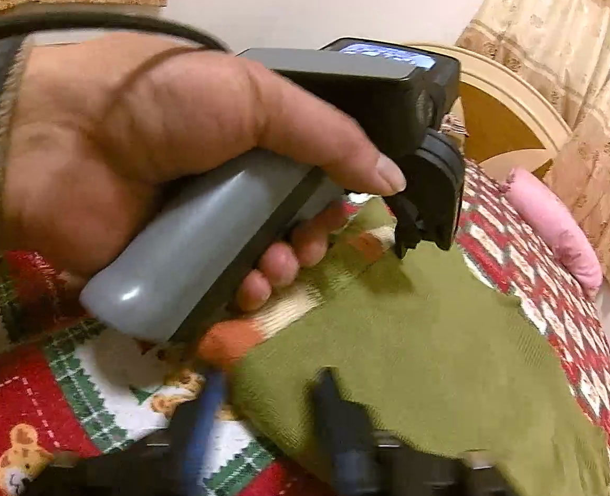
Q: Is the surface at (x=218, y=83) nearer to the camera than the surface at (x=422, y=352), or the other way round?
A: the surface at (x=218, y=83)
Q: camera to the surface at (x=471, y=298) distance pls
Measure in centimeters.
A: about 25.4cm
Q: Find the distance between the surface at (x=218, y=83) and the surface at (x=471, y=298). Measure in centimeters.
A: about 26.1cm
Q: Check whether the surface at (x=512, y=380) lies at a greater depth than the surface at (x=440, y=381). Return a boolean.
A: true
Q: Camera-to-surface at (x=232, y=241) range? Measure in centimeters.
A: about 9.2cm
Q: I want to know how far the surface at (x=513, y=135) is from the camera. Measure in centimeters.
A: about 128.8cm
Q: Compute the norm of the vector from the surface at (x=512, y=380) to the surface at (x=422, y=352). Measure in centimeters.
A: about 11.4cm
